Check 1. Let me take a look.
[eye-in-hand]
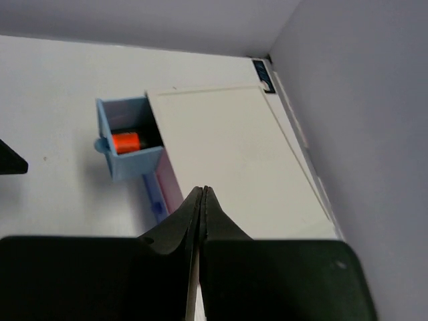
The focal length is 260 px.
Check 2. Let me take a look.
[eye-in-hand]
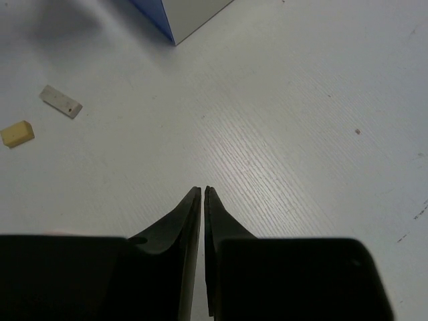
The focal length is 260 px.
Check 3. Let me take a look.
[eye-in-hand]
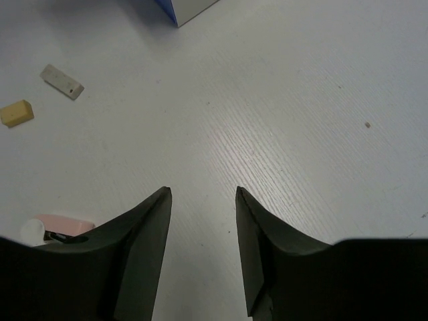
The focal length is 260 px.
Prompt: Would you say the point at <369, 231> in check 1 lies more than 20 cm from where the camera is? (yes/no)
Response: Yes

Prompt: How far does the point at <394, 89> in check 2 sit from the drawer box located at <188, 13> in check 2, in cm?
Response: The Euclidean distance from the drawer box located at <188, 13> in check 2 to the point at <394, 89> in check 2 measures 27.3 cm.

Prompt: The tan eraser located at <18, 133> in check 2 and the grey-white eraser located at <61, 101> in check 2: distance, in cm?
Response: The segment joining the tan eraser located at <18, 133> in check 2 and the grey-white eraser located at <61, 101> in check 2 has a length of 6.6 cm.

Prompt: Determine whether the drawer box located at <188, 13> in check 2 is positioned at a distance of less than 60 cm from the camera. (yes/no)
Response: Yes

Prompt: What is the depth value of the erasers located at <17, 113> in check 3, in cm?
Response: Looking through the camera, the erasers located at <17, 113> in check 3 is about 31.7 cm away.

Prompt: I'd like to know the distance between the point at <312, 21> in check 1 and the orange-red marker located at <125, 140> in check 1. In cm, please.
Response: As the crow flies, the point at <312, 21> in check 1 to the orange-red marker located at <125, 140> in check 1 is 51.2 cm.

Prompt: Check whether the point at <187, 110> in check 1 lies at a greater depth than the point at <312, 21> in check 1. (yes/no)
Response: No

